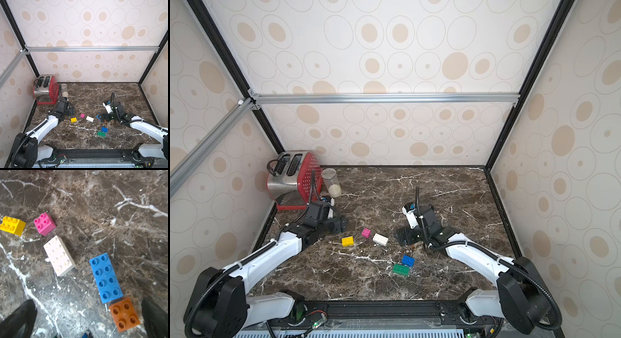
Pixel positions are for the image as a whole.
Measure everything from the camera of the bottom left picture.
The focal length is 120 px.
The orange brick at pixel (124, 314) is roughly 3 centimeters across.
The camera is separated from the orange brick at pixel (124, 314) by 16 centimeters.
